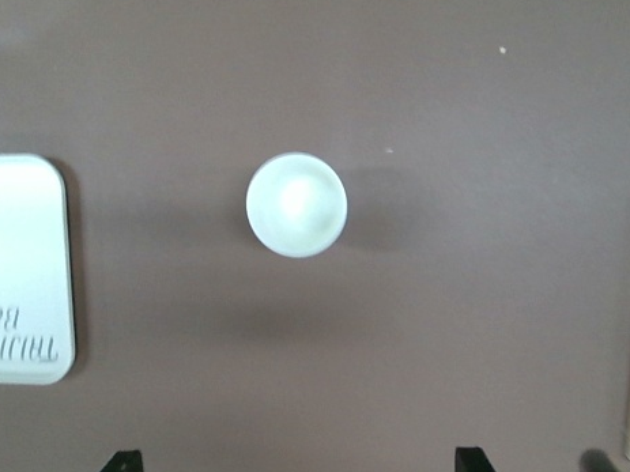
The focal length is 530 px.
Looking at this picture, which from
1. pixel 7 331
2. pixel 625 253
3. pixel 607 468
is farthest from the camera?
pixel 7 331

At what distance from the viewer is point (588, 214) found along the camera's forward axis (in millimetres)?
446

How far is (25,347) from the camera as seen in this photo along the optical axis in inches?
20.59

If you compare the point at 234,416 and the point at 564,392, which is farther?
the point at 234,416

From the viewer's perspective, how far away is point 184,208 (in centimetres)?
49.7

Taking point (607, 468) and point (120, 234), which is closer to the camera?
point (607, 468)

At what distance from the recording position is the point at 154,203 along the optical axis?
1.642 ft

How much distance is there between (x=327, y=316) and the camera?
0.48 meters

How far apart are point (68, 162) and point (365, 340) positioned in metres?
0.33

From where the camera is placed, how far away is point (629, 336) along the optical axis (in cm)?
44.7

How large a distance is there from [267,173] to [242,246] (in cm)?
10.7

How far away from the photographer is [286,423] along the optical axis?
1.623 ft

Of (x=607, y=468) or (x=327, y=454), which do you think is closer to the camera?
(x=607, y=468)

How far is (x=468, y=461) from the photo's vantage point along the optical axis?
132mm

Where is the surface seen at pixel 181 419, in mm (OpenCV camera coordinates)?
(-130, 180, 509)

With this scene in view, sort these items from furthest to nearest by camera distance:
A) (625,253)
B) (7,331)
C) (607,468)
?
(7,331)
(625,253)
(607,468)

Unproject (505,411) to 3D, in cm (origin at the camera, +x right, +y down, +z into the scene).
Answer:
(17.4, 16.0, 46.5)

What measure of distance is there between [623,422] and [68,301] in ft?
1.74

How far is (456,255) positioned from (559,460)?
21.3 centimetres

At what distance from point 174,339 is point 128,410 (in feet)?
0.29

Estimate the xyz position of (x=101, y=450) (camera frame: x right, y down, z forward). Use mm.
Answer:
(-215, 216, 523)

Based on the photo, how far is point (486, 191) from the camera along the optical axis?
45.7 centimetres

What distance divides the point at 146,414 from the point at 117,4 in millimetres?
386
